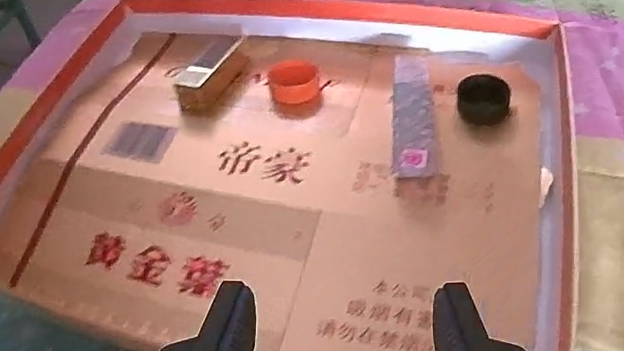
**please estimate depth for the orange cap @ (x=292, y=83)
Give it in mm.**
Approx. 319 mm

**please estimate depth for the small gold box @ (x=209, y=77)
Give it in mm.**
Approx. 307 mm

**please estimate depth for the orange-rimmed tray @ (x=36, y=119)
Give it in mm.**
Approx. 296 mm

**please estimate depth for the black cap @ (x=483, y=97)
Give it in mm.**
Approx. 289 mm

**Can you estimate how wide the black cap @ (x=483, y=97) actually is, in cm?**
Approx. 2.9 cm

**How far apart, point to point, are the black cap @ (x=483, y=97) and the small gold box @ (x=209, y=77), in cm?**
Approx. 15.4 cm

